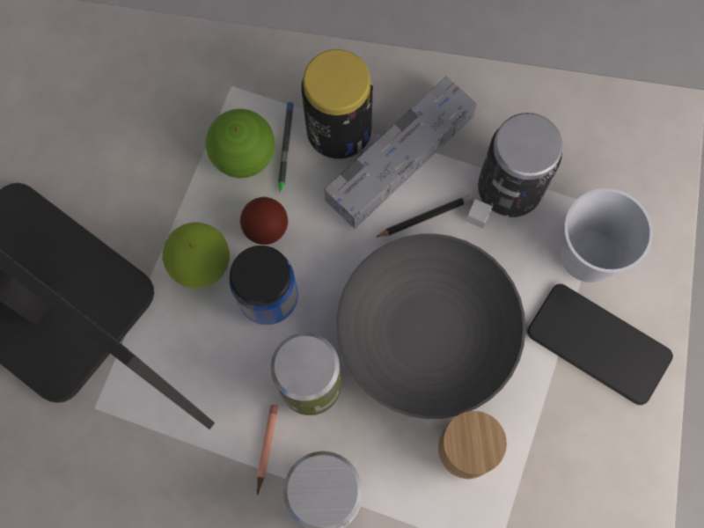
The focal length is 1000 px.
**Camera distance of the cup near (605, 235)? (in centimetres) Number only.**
110.9

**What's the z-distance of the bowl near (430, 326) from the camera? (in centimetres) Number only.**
108.3

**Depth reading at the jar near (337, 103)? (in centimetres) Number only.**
101.4

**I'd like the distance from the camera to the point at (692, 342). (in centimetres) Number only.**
176.8

